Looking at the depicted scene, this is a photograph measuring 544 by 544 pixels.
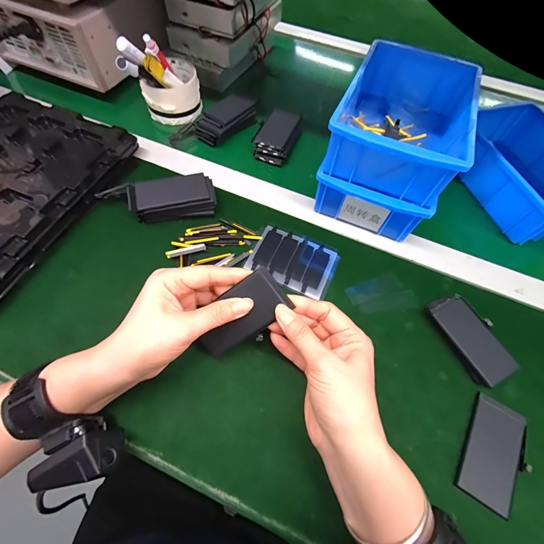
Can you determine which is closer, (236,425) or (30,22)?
(236,425)

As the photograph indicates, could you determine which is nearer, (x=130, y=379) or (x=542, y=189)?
(x=130, y=379)

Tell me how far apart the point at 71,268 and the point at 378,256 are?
36.3cm

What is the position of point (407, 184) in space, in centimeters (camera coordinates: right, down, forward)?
(13.9, -8.9, 29.3)

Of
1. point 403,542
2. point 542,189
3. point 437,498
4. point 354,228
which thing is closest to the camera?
point 403,542

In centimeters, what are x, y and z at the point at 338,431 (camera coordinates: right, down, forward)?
(4.5, 10.8, 19.4)

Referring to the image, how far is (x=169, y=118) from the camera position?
1.490ft

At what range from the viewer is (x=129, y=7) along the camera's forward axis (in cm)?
44.1

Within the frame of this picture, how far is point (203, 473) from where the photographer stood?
24.1 cm

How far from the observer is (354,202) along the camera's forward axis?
0.339 metres

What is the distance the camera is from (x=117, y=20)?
42.9cm

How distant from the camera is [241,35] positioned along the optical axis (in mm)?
466

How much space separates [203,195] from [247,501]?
30.9 centimetres

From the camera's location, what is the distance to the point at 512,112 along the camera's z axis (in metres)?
0.433

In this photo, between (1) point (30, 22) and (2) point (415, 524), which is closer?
(2) point (415, 524)

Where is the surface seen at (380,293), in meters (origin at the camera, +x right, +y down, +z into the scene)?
(0.126, 0.025, 0.333)

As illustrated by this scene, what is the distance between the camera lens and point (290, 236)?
357 millimetres

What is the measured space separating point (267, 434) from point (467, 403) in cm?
19.7

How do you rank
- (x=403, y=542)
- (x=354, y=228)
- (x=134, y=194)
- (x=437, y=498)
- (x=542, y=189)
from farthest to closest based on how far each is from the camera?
(x=542, y=189) > (x=354, y=228) > (x=134, y=194) > (x=437, y=498) > (x=403, y=542)

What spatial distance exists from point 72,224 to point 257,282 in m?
0.258

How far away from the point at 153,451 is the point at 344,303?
23.2 cm

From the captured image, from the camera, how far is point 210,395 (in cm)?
27.1

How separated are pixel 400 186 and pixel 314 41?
0.540m
